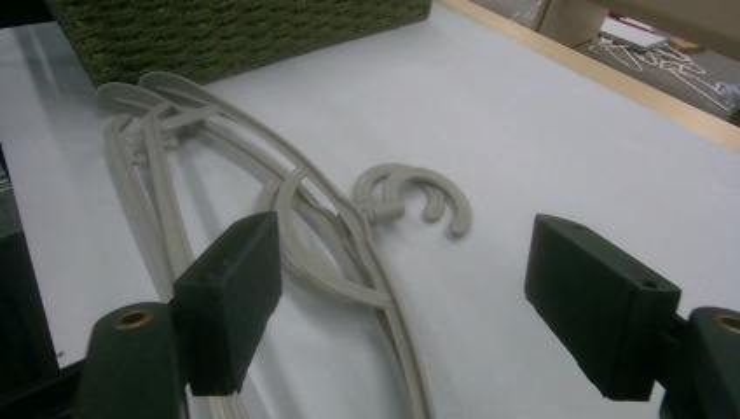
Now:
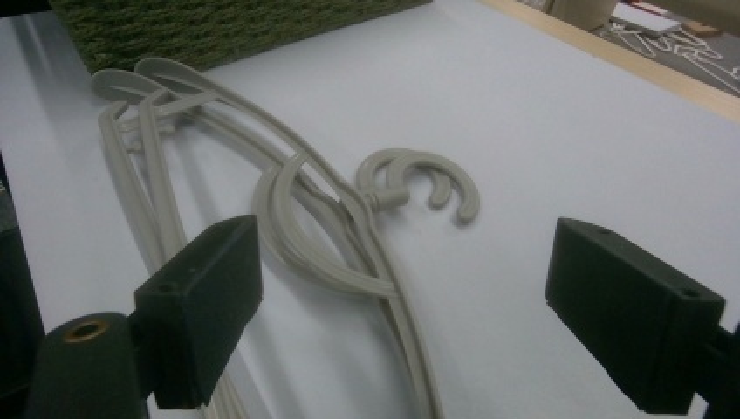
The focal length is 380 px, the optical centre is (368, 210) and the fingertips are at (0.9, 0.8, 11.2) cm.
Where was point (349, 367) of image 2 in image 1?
[347, 373]
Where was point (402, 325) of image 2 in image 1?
[397, 334]
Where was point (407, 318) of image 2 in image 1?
[402, 328]
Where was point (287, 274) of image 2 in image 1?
[287, 285]
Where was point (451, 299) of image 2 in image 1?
[444, 309]
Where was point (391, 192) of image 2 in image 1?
[387, 207]
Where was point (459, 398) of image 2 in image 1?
[451, 405]
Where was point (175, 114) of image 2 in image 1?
[178, 127]
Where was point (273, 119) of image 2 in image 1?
[273, 134]
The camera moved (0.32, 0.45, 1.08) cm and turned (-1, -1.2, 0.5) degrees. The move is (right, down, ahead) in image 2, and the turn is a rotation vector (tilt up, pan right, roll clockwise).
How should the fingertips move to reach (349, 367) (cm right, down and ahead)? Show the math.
Same point in image 1: (347, 373)
Lens distortion: small
Without the rotation = (347, 373) rotated by (1, 1.2, -0.5) degrees = (356, 365)
Parallax in x = 356 - 349 = 7 px, too small to triangulate
Estimated depth ≈ 18.1 cm
Right of the camera = (x - centre x) * depth / focal length = (349 - 368) * 18.1 / 380 = -0.9 cm
Down from the camera = (y - centre y) * depth / focal length = (367 - 210) * 18.1 / 380 = 7.5 cm
From the fingertips = (right, down, depth) - fingertips = (-0.9, 7.5, 18.1) - (0.9, 0.8, 11.2) = (-1.8, 6.7, 6.9) cm
Would closing now pinch that exact spot? no
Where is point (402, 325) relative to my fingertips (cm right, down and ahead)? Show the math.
Same point in image 1: (397, 334)
Lens distortion: small
Without the rotation = (397, 334) rotated by (1, 1.2, -0.5) degrees = (406, 327)
Parallax in x = 406 - 402 = 4 px, too small to triangulate
Estimated depth ≈ 18.7 cm
Right of the camera = (x - centre x) * depth / focal length = (402 - 368) * 18.7 / 380 = 1.7 cm
Down from the camera = (y - centre y) * depth / focal length = (325 - 210) * 18.7 / 380 = 5.7 cm
From the fingertips = (right, down, depth) - fingertips = (1.7, 5.7, 18.7) - (0.9, 0.8, 11.2) = (0.8, 4.9, 7.5) cm
Would closing now pinch that exact spot? no
